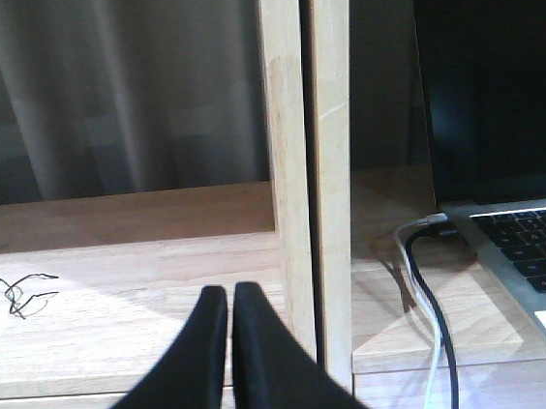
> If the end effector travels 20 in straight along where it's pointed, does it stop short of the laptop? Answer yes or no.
no
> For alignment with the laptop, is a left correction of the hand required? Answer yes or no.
no
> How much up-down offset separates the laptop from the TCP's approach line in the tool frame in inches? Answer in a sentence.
Aligning the fingers with the laptop, as seen in the wrist camera, takes a vertical move of 1.9 in up.
